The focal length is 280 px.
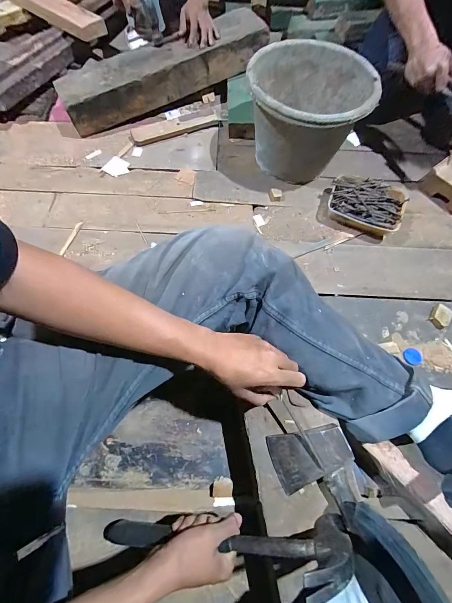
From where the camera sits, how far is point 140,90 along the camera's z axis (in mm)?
758

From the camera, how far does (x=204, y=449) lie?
493 mm

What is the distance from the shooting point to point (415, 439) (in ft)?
1.404

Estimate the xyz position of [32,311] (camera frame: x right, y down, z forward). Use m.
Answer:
(-0.188, 0.009, 0.274)

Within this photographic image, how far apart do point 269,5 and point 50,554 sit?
1633 mm

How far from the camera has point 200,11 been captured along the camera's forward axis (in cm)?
78.8

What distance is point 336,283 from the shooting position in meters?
0.641

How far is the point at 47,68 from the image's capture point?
2.965 ft

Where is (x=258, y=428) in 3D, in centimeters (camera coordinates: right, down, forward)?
(5.0, 19.5, 43.3)

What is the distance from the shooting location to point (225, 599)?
0.419 metres

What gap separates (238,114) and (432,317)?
75.1 centimetres

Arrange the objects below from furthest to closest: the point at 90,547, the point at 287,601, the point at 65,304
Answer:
the point at 90,547, the point at 287,601, the point at 65,304

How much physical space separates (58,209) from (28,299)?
54.8cm

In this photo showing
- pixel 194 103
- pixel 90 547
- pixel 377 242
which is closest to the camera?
pixel 90 547

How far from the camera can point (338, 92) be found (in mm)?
731

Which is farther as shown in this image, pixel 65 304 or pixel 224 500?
pixel 224 500

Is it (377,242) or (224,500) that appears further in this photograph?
(377,242)

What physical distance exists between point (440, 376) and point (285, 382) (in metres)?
0.414

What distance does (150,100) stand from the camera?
79.8 centimetres

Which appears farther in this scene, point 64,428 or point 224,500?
point 224,500

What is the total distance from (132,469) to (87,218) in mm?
564

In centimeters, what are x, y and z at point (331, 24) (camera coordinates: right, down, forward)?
(36.4, -95.2, 97.3)

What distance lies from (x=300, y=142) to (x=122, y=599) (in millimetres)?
792
